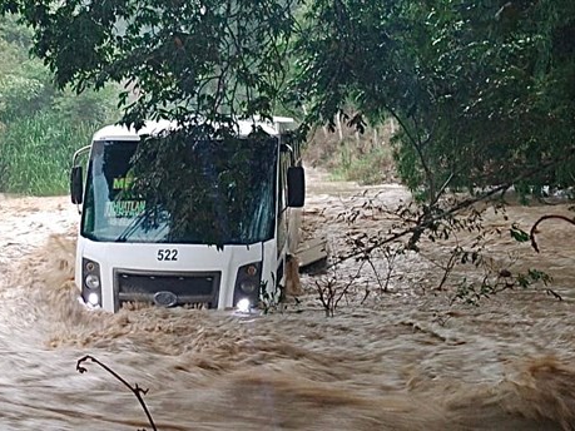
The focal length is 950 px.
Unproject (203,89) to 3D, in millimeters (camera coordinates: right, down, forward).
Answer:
(-583, -874, 6612)

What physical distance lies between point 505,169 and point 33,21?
4911 mm

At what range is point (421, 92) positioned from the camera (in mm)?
7765

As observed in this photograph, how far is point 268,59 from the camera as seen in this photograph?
6.80m

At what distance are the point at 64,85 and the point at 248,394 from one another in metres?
3.58

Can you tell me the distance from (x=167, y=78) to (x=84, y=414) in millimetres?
3306

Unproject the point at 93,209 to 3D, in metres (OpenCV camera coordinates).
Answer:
(-1.51, -0.04, 7.41)

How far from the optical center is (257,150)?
6897 mm

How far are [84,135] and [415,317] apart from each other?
37.1 feet

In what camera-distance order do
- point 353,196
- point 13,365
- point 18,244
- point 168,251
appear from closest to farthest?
1. point 13,365
2. point 168,251
3. point 18,244
4. point 353,196

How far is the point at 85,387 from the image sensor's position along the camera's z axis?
4.35 metres

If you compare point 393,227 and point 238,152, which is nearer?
point 238,152

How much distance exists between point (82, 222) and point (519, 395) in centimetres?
458

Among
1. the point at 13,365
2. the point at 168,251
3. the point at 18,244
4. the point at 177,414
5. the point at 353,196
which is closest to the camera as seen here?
the point at 177,414

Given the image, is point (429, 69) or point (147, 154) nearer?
point (147, 154)

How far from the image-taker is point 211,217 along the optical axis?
6.53m

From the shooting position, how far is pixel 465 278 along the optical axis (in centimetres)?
885

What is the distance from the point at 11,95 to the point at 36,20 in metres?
10.5

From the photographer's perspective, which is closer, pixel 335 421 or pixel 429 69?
pixel 335 421

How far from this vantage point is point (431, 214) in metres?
8.35

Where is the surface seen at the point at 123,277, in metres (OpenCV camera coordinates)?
(-1.24, 0.47, 7.19)

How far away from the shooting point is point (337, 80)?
7160 millimetres

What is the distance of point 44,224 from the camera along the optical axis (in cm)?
1301
